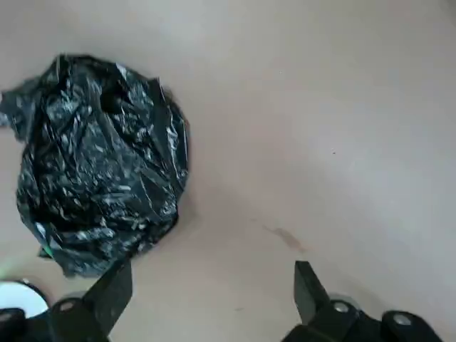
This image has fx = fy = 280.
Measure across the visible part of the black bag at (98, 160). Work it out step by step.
True size ≈ 35.3 cm
Edge pixels: (50, 66), (144, 250)
Size in the image = √((144 - 50)² + (250 - 66)²) = 207 px
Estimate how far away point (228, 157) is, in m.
0.511
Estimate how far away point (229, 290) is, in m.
0.601
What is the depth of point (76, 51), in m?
0.462
